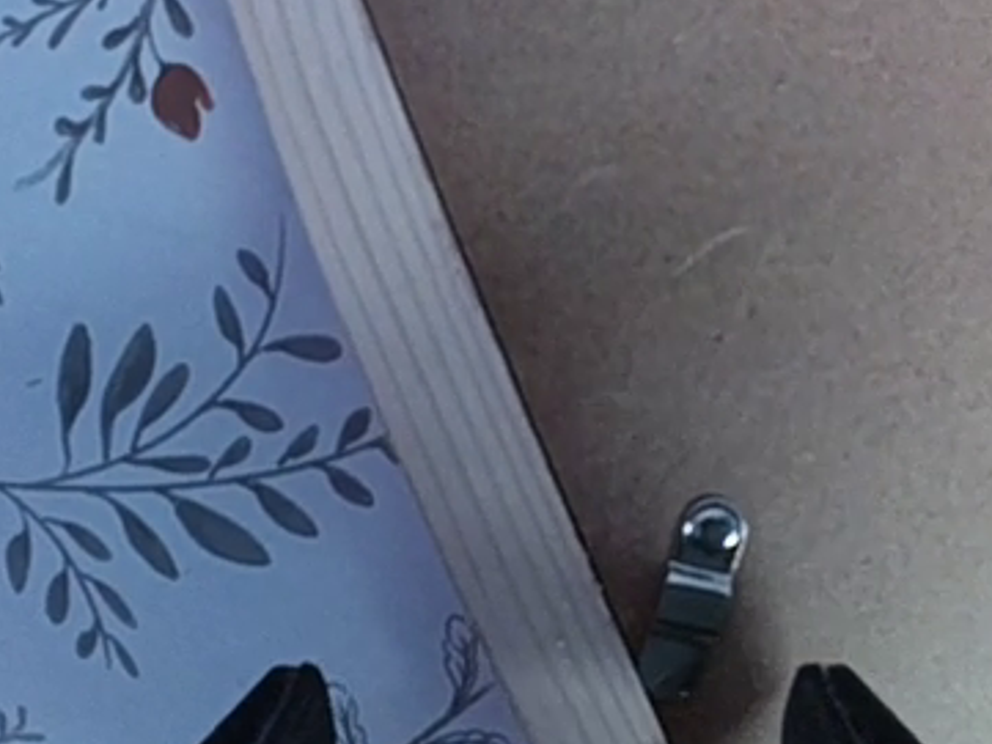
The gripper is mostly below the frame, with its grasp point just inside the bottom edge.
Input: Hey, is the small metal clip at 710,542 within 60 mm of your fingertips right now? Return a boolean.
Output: true
